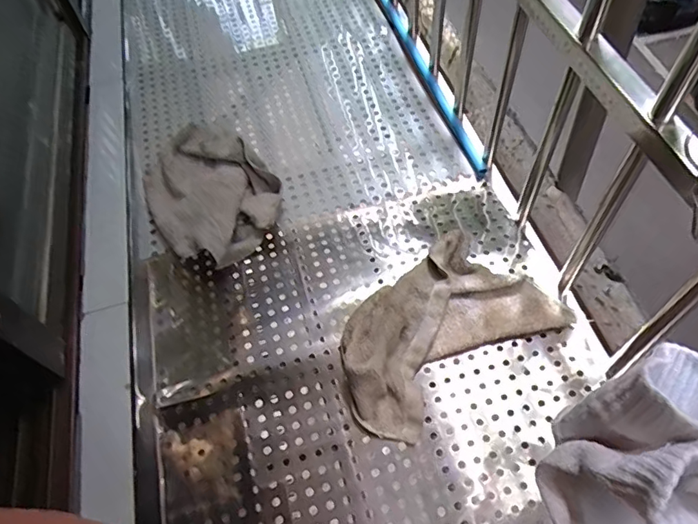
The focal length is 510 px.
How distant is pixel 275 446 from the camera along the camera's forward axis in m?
0.562

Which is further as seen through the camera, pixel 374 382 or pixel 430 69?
pixel 430 69

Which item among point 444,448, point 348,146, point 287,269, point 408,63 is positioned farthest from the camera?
point 408,63

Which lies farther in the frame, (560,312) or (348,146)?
(348,146)

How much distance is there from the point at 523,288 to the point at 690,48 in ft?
1.064

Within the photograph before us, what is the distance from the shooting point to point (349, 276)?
667 millimetres

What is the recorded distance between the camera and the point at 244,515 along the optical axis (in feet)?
1.733

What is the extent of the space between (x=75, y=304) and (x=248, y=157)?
1.006ft

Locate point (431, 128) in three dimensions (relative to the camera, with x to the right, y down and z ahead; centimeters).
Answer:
(13.4, -21.5, 82.1)

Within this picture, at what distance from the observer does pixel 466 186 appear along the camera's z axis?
755mm

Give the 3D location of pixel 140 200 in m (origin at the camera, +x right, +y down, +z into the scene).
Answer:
(-0.333, -0.098, 0.811)

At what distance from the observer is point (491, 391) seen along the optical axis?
1.902 feet

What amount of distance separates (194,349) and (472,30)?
0.564m

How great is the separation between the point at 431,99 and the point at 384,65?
134 mm

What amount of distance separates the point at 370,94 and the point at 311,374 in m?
0.510

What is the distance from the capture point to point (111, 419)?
58.4cm

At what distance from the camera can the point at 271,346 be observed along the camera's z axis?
0.627 meters

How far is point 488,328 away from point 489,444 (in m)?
0.131

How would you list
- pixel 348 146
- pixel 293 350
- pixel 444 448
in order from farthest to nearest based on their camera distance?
pixel 348 146
pixel 293 350
pixel 444 448

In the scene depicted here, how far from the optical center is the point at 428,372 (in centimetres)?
59.3

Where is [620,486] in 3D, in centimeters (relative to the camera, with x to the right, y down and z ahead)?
(12.8, 10.6, 23.9)

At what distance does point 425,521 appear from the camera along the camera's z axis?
1.685ft

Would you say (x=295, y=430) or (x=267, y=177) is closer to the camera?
(x=295, y=430)
